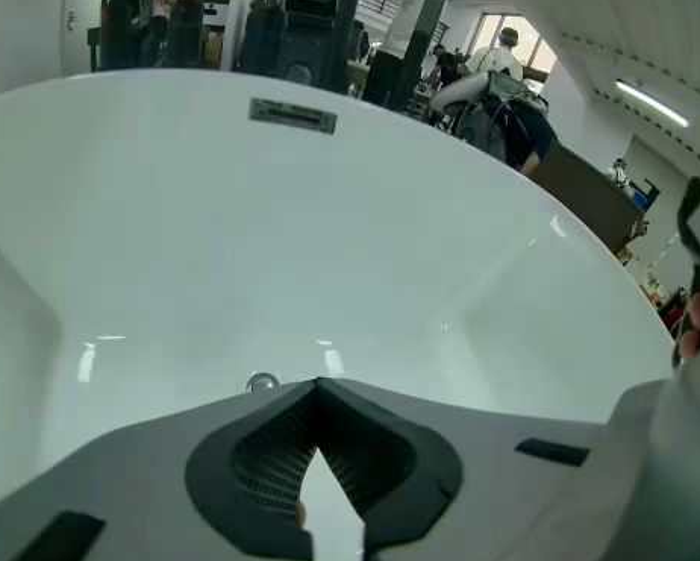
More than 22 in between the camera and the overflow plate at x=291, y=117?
No
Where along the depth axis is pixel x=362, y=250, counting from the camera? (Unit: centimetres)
44.5 cm
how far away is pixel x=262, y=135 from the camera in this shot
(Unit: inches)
9.7 in
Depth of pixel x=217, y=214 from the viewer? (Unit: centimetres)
30.4 cm
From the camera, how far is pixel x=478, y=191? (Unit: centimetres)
42.1 cm
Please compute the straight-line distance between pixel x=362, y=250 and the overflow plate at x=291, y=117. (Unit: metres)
0.270 m
